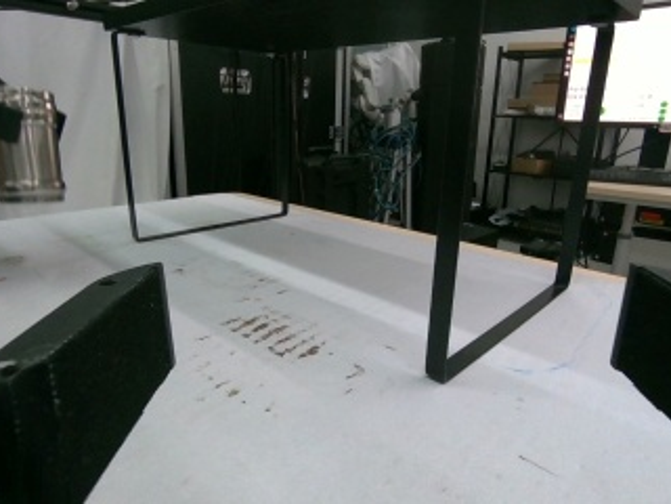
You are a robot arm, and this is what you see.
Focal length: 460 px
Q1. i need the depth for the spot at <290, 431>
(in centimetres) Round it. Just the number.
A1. 20

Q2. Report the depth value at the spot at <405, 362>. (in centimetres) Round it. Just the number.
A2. 26

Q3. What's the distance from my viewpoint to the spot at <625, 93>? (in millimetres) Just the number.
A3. 1377

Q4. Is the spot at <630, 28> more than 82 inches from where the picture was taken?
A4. no

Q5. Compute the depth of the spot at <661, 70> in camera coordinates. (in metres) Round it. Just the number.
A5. 1.31

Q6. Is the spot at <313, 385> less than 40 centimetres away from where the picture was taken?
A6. yes

